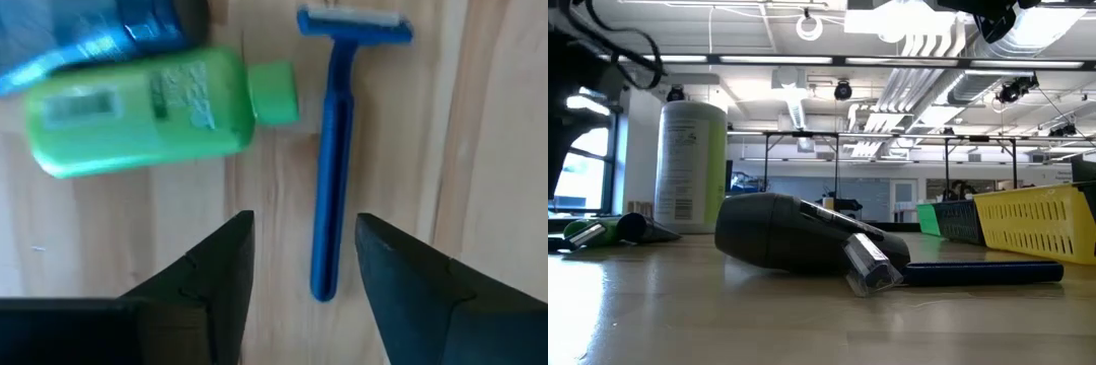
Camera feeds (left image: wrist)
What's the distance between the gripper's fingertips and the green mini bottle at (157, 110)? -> About 6.4 centimeters straight-line.
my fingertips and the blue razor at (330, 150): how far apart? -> Estimated at 3.9 centimeters.
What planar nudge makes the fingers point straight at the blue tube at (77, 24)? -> 7.5 centimeters to the left and 6.2 centimeters up.
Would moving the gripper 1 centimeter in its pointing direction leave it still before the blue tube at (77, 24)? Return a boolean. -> True
